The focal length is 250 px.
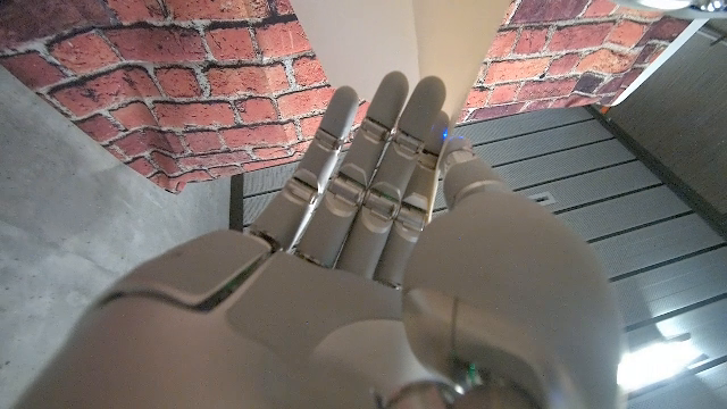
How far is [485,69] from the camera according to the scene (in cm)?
68.9

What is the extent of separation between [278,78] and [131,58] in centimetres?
28.8

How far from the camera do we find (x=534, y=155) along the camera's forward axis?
173.0cm

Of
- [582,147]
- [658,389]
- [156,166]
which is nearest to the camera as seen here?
[156,166]

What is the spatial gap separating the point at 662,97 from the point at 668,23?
1.22 m

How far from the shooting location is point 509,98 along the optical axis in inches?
31.03

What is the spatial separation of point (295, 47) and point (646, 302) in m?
1.82

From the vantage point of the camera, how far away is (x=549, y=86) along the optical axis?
0.79 meters

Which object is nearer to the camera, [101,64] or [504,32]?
[101,64]

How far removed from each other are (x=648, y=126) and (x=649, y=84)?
0.23 metres

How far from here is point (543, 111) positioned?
1.95 meters

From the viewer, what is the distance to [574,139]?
1793mm

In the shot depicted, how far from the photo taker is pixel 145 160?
70.9 cm

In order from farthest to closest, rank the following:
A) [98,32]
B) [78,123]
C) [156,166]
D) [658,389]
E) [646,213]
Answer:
[646,213], [658,389], [156,166], [78,123], [98,32]

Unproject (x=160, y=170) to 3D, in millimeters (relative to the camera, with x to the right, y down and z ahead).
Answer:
(-618, -117, 752)

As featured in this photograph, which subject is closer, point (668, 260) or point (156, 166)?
point (156, 166)

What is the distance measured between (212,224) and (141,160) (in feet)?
2.11

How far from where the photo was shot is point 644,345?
1.14 metres

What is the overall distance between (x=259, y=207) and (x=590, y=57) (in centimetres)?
158.7

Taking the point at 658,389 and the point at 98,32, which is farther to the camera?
the point at 658,389

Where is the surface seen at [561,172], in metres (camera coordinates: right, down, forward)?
(1.263, -0.249, 1.649)

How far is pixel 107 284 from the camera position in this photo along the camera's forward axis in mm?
679

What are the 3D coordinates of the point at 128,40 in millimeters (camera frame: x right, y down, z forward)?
(-466, -312, 492)
